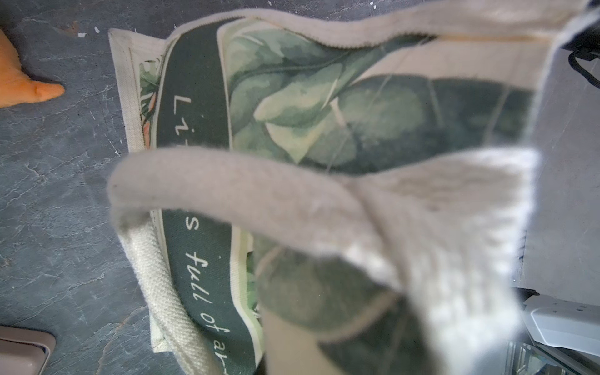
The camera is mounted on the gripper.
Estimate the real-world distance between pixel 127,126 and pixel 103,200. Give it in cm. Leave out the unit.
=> 8.4
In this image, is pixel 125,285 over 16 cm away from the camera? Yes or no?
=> yes
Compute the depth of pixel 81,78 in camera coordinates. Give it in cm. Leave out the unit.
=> 21.6
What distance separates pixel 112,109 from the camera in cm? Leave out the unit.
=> 22.9
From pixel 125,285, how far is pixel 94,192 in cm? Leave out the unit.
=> 11.3
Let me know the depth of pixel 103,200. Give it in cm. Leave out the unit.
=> 23.8
